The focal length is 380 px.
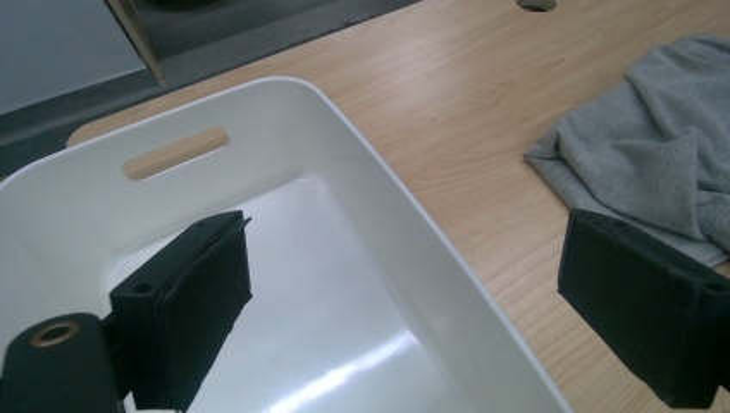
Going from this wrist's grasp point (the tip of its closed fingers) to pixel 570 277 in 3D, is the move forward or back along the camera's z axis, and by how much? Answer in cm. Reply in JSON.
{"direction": "back", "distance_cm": 2.3}

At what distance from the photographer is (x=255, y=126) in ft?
0.88

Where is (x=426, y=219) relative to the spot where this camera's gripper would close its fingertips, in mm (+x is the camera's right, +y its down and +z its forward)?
(20, -1, 69)

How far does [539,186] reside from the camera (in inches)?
12.03

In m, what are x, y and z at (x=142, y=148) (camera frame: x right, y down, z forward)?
(-0.144, -0.037, 0.238)

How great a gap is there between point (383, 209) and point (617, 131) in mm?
208

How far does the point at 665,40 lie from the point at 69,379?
55.5cm

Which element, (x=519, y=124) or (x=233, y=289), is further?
(x=519, y=124)

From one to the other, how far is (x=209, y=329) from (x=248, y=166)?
0.751 feet

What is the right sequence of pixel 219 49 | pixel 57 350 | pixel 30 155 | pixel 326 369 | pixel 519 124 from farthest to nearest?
pixel 219 49, pixel 30 155, pixel 519 124, pixel 326 369, pixel 57 350

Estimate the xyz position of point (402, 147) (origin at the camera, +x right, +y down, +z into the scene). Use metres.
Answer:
(0.032, -0.053, 0.338)

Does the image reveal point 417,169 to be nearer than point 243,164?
No

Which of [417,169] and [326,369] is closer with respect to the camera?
[326,369]

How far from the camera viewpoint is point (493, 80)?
384 millimetres

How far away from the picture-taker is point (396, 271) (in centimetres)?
25.8

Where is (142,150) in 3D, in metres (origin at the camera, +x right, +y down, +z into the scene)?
(-0.144, -0.036, 0.239)

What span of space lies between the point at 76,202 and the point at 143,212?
43 millimetres

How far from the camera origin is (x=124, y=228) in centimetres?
27.2

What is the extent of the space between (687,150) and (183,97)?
0.44 m

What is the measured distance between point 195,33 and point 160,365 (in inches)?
70.52

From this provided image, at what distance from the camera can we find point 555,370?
0.23 metres

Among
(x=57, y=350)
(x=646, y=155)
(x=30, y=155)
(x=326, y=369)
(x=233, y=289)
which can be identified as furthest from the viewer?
(x=30, y=155)

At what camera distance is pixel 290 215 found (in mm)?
299

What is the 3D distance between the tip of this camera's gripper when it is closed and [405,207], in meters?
0.09

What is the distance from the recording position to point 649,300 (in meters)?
0.07

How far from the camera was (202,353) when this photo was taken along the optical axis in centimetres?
7.5

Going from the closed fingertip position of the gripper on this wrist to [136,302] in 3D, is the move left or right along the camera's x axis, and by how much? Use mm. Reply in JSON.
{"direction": "left", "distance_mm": 47}
